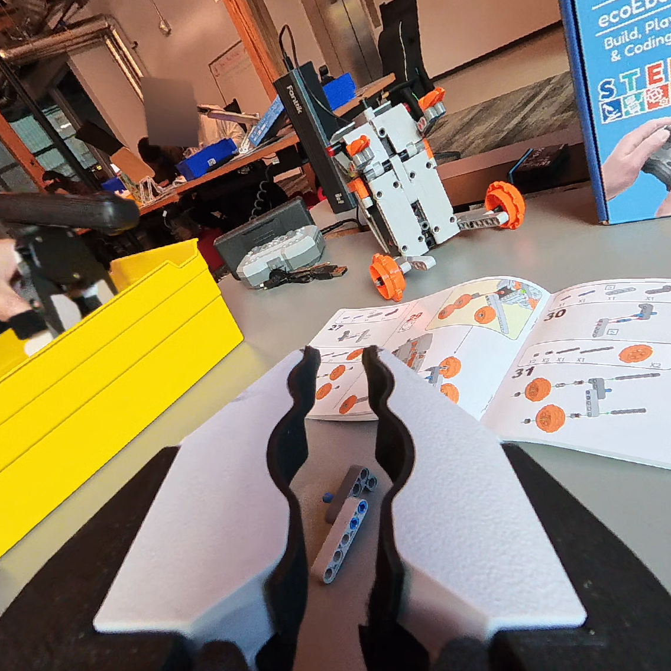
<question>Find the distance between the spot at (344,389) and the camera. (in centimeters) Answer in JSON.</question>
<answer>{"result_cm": 31}</answer>
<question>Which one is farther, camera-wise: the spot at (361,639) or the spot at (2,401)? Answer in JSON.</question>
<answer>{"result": "spot at (2,401)"}</answer>
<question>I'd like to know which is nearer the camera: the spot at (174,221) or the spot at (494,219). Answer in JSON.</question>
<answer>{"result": "spot at (494,219)"}</answer>
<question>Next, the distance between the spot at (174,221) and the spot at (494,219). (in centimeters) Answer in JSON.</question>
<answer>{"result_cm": 331}</answer>
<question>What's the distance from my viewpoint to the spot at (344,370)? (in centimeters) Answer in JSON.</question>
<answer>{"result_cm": 33}</answer>
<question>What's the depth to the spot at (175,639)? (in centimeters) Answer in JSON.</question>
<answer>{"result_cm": 6}</answer>
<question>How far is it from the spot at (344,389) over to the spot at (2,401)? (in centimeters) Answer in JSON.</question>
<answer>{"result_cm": 24}</answer>
